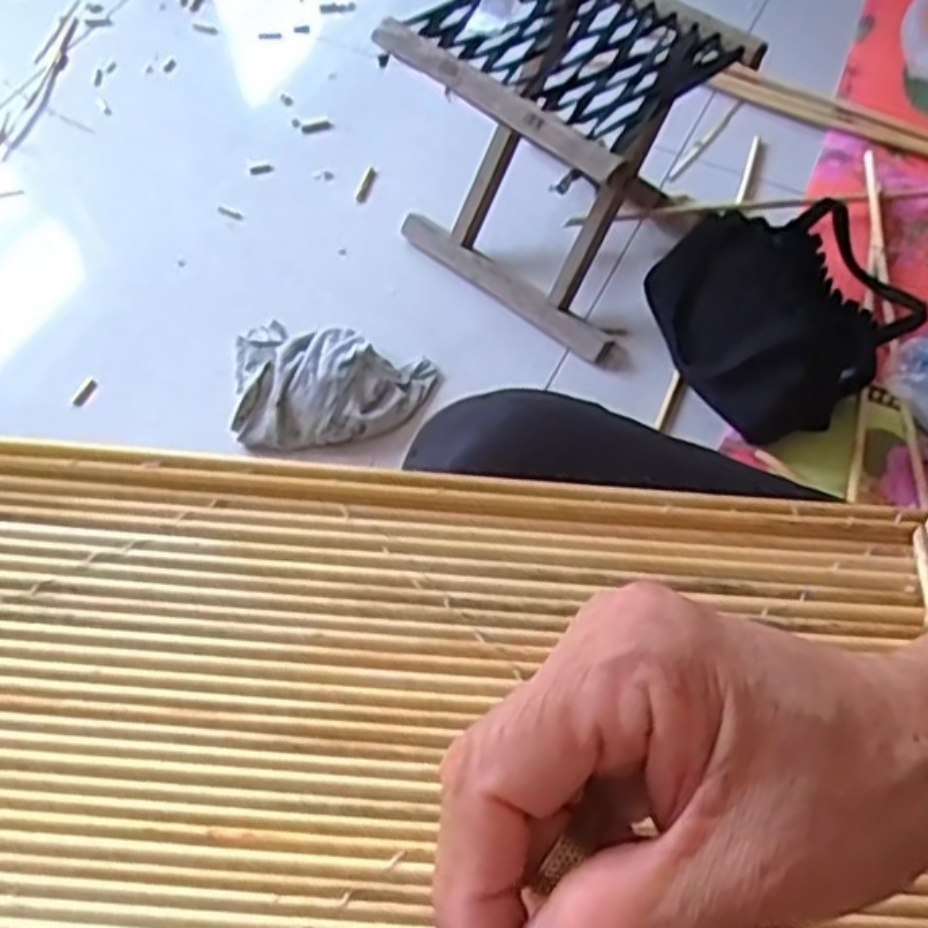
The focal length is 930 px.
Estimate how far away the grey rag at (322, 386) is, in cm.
89.9
